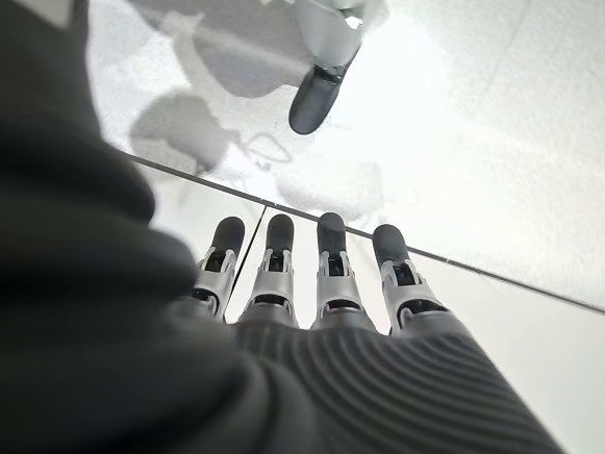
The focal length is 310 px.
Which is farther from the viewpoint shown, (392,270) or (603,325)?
(603,325)

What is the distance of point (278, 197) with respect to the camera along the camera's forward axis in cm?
60.3

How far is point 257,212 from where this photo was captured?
1.562 feet

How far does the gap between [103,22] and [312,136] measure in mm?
404

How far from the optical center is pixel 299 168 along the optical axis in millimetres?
589

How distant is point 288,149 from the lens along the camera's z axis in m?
0.578

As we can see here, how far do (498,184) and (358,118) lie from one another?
0.289 metres

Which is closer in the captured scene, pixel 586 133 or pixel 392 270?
pixel 392 270

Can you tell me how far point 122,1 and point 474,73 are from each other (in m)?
0.594

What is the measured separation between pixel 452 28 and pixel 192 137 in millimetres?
470

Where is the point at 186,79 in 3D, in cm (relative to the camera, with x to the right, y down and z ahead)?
(-20.3, -25.8, 53.7)

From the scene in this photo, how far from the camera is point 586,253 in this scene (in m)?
0.651

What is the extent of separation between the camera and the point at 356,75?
0.540 m

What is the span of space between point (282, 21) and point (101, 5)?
0.304 metres

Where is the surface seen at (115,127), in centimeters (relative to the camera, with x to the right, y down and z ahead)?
(-34.8, -18.5, 55.8)

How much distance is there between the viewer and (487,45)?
1.723ft

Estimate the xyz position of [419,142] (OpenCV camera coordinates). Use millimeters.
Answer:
(207, -152, 578)

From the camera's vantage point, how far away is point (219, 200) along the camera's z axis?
0.470 m

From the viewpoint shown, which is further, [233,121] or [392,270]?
[233,121]

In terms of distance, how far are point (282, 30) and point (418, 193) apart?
37.1cm

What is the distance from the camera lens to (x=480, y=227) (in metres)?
0.632
